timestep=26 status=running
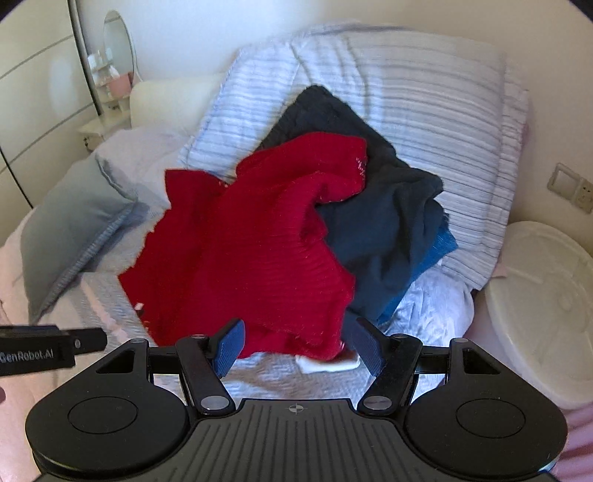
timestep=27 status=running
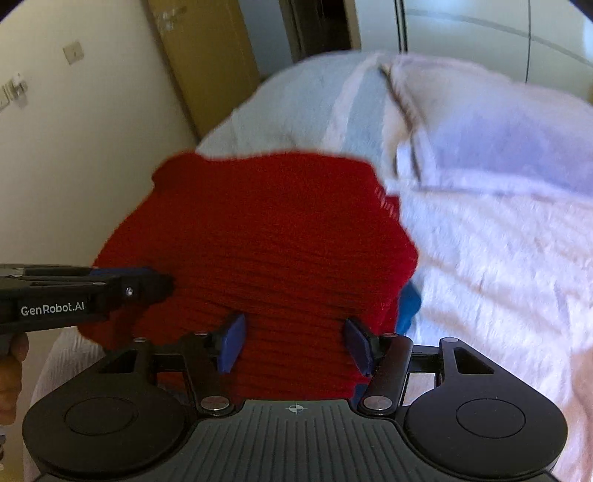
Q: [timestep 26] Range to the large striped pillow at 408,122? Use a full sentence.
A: Looking through the camera, the large striped pillow at 408,122 is about 40.3 centimeters away.
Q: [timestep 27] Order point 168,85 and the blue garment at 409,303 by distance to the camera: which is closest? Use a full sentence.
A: Looking at point 168,85 and the blue garment at 409,303, what sits nearer the lens is the blue garment at 409,303.
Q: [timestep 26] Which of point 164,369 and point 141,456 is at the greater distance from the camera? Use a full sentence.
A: Depth comparison of point 164,369 and point 141,456: the farther is point 164,369.
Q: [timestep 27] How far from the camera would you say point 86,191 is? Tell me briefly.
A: The camera sees point 86,191 at a depth of 88.8 centimeters.
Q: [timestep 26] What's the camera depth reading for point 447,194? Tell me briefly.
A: Along the camera's viewing axis, point 447,194 is 40.6 centimeters out.
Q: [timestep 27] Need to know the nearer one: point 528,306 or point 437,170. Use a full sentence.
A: Of point 528,306 and point 437,170, the lower depth value goes to point 528,306.
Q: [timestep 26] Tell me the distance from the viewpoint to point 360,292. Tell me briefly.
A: Point 360,292 appears at a camera distance of 30.4 centimeters.
